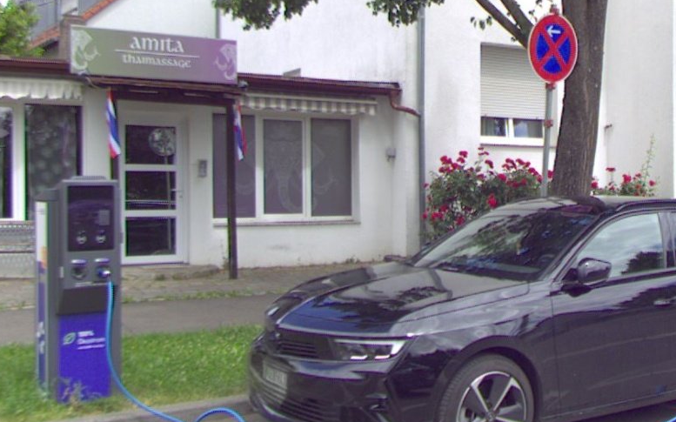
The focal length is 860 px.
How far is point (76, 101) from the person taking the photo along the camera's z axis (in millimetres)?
12508

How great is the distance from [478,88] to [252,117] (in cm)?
385

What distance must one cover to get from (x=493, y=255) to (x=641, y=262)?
1.12 meters

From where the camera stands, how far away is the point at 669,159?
14.6 meters

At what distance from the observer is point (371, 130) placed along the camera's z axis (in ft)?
46.7

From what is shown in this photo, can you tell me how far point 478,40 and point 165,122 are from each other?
5.38 m

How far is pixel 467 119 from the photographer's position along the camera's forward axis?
47.6 ft

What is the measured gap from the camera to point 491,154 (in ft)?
48.4

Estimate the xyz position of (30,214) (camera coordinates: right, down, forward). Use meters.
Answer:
(-4.06, 0.03, 12.38)

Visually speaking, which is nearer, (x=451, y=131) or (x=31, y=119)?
(x=31, y=119)

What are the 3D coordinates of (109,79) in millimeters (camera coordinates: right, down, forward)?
(-2712, -1544, 10936)

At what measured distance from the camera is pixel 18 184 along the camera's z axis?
12.2m

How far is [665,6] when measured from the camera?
48.0 ft

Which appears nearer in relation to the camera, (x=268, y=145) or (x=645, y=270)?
(x=645, y=270)

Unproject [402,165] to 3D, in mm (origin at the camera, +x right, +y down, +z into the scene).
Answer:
(1093, -719, 14151)

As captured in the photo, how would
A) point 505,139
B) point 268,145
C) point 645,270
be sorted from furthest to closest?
1. point 505,139
2. point 268,145
3. point 645,270

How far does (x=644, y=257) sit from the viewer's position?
5.94 metres

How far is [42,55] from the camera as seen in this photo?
38.9 feet

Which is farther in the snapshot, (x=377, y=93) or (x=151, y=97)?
(x=377, y=93)

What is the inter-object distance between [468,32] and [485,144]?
1857 mm

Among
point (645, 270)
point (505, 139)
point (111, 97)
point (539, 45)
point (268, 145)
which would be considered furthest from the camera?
point (505, 139)

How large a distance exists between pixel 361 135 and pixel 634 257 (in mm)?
8300

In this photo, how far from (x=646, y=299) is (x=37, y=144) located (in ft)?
30.8
